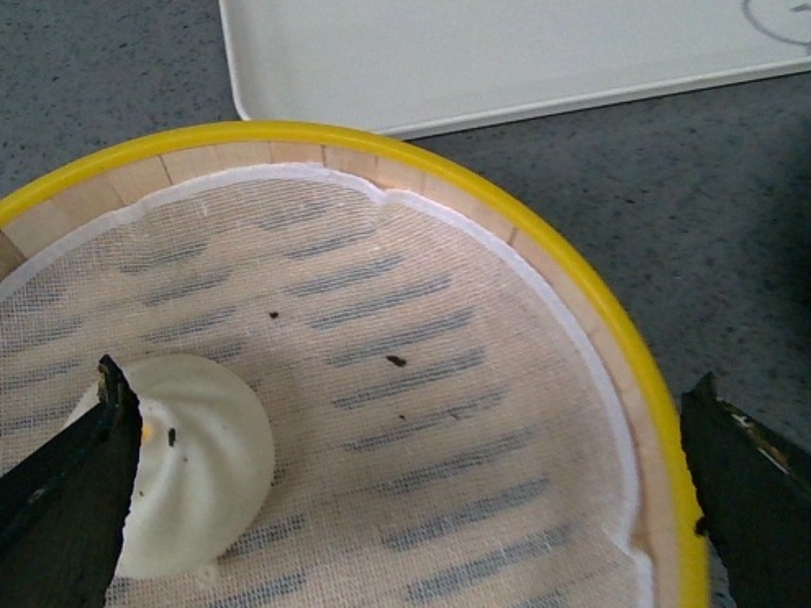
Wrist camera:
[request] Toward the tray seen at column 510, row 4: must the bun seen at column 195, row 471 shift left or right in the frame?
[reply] right
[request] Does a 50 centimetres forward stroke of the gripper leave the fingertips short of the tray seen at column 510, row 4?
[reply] no
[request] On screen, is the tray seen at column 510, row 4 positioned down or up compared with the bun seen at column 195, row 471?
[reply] up
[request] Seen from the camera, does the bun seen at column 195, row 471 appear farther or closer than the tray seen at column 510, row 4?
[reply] closer
